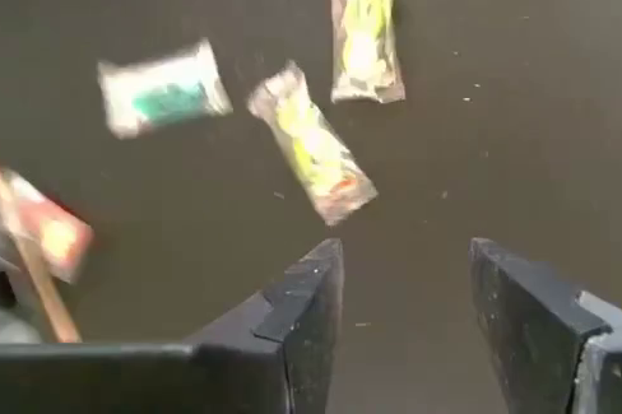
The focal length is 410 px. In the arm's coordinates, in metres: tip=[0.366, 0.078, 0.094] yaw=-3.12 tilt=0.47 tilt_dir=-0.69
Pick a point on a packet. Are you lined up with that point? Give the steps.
Packet: at (338, 186)
Spot straight below the gripper: (467, 212)
Gap right in the image ≈ -0.066 m
Gap up in the image ≈ 0.011 m
Image right, in the arm's axes = (cos(yaw), sin(yaw)) = (cos(-3.12), sin(-3.12)) = (-1.000, -0.022)
Image up, in the arm's axes = (-sin(yaw), cos(yaw)) = (0.022, -1.000)
Move = gap right · image right + gap up · image up = -0.066 · (-1.000, -0.022) + 0.011 · (0.022, -1.000) = (0.066, -0.010) m
Goal = tip + move = (0.366, 0.078) + (0.066, -0.010) = (0.432, 0.068) m
Distance to move = √(0.066² + (-0.010)²) = 0.067 m
Lined up (within 0.02 m)? 0.067 ≥ 0.02, so no
